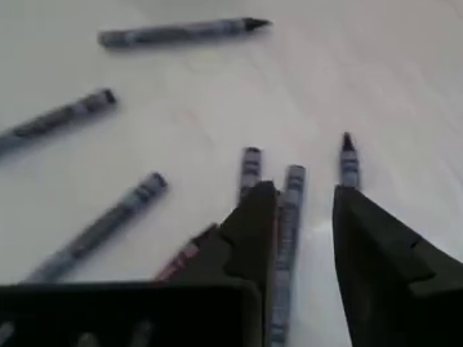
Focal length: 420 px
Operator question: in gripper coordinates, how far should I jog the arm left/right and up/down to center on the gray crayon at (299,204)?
0.4 cm right and 3.9 cm down
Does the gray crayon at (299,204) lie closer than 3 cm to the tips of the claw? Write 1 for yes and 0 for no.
0
